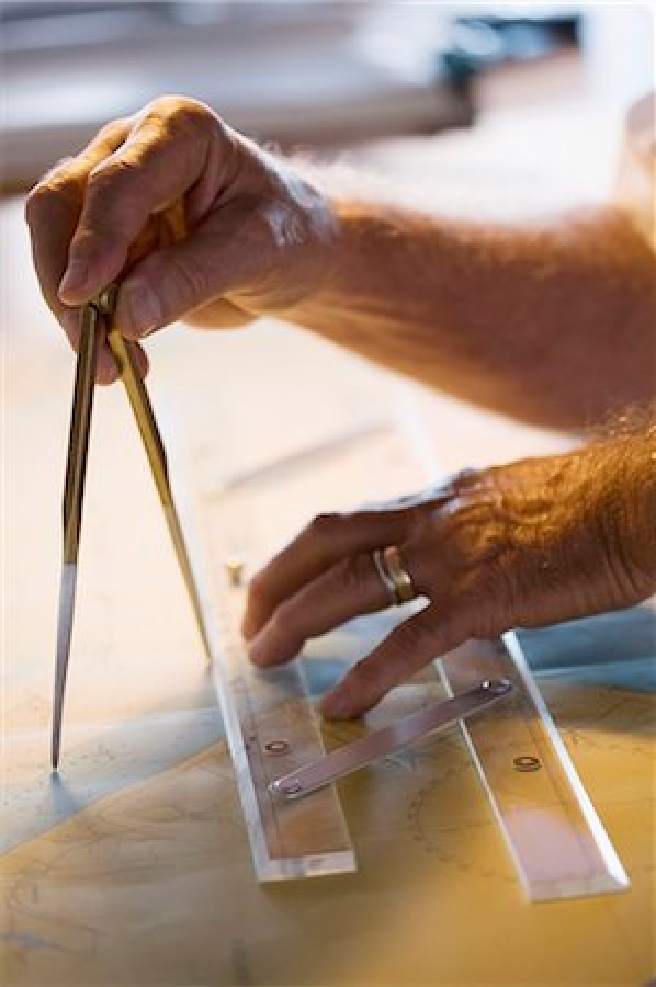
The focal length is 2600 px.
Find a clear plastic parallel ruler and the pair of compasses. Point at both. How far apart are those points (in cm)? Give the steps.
Clear plastic parallel ruler: at (292, 724), depth ≈ 85.4 cm
Pair of compasses: at (77, 474), depth ≈ 83.4 cm
Offset in the image plane ≈ 10.7 cm
Depth offset = 85.4 - 83.4 = 2.0 cm
Distance = √(offset in the image plane² + depth offset²) = √(10.7² + 2.0²) = 10.9 cm
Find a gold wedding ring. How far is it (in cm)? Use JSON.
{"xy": [393, 575], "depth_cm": 89.8}
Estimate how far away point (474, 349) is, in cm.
106.2
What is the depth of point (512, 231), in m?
1.080
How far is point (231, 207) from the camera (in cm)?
92.2
